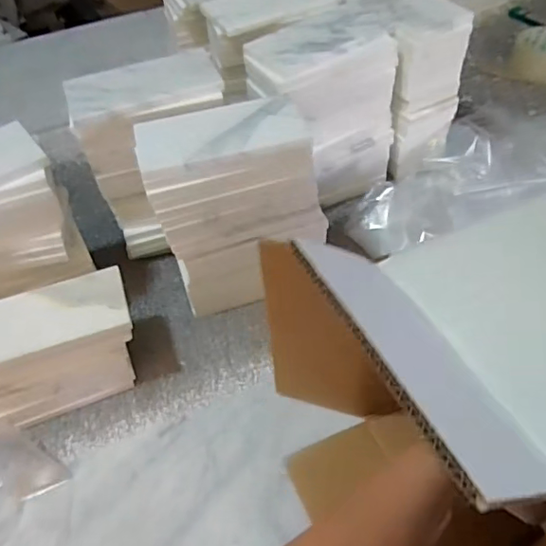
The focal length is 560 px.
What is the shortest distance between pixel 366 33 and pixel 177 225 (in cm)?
31.0

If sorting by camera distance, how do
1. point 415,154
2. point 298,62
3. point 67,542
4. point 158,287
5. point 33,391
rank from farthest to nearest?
point 415,154
point 158,287
point 298,62
point 33,391
point 67,542

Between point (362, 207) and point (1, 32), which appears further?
point (1, 32)

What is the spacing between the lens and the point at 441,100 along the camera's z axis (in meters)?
0.690

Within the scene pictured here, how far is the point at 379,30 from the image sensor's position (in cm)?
63.1

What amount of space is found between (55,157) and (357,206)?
1.508ft

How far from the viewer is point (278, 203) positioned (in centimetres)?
54.2

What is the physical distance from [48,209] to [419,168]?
0.469 meters

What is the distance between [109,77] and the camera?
586mm

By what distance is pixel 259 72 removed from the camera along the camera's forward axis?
1.974ft

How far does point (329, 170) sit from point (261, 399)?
29.5 centimetres

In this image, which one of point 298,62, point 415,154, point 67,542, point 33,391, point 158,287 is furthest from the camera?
point 415,154

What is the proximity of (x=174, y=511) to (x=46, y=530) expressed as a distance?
108 millimetres

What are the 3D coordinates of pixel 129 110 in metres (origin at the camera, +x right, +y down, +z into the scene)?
(-0.141, -0.159, 0.551)

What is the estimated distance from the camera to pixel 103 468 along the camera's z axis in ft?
1.631

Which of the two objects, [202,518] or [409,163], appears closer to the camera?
[202,518]

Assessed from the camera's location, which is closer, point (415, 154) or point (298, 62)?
point (298, 62)

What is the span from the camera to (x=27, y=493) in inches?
19.05

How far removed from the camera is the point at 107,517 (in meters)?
0.467

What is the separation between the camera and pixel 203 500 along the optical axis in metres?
0.472

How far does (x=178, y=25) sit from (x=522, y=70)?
21.52 inches

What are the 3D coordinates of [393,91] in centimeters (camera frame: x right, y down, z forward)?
(14.2, -21.4, 66.8)

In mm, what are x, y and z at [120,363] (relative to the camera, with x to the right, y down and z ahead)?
(-146, 87, 532)
